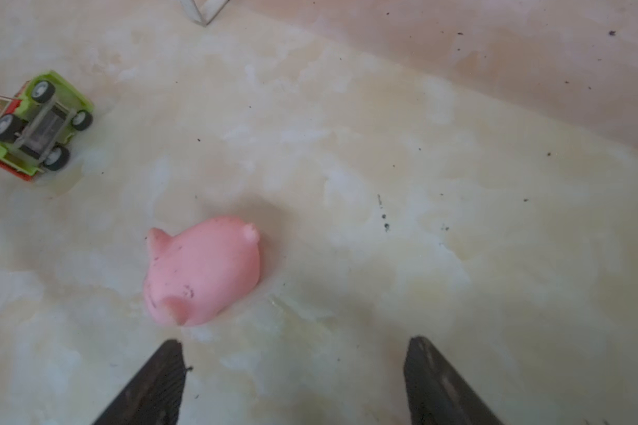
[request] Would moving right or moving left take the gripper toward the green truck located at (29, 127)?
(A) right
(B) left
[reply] (B)
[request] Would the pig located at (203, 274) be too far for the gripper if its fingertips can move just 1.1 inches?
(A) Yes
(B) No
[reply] (A)
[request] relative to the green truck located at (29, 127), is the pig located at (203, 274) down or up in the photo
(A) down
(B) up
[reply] (A)
